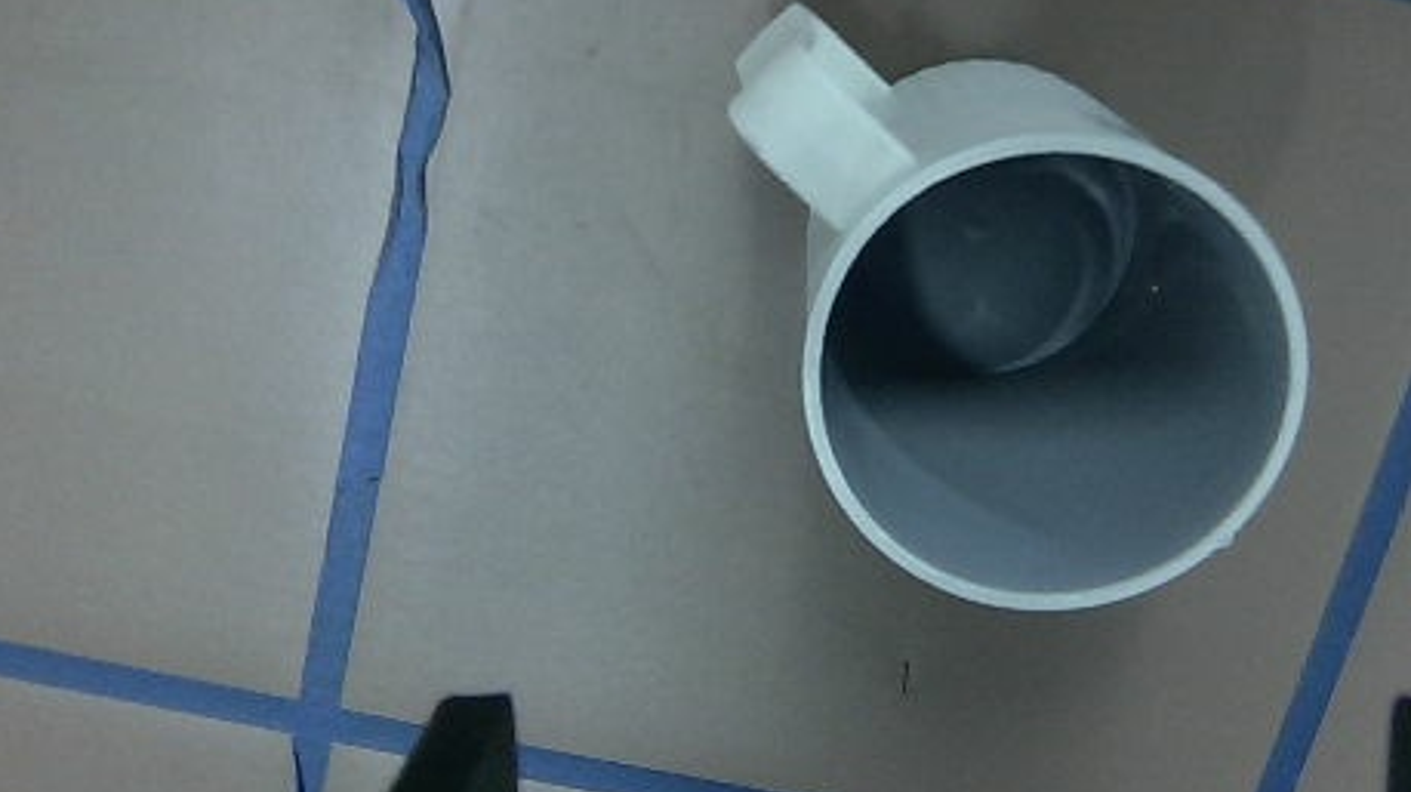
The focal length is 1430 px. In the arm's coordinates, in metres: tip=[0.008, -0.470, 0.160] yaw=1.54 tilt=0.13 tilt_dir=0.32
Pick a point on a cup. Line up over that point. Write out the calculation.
Cup: pixel (1058, 337)
Where the gripper would land: (856, 298)
Error right in the image ≈ 0.047 m
Error up in the image ≈ -0.012 m
Image right, in the arm's axes = (cos(yaw), sin(yaw)) = (cos(1.54), sin(1.54)) = (0.031, 1.000)
Image up, in the arm's axes = (-sin(yaw), cos(yaw)) = (-1.000, 0.031)
Move = error right × image right + error up × image up = 0.047 × (0.031, 1.000) + (-0.012) × (-1.000, 0.031) = (0.013, 0.047) m
New position = tip + move = (0.008, -0.470) + (0.013, 0.047) = (0.021, -0.423) m
Length of the move = √(0.013² + 0.047²) = 0.049 m
Already lined up (within 0.02 m)? 0.049 ≥ 0.02, so no
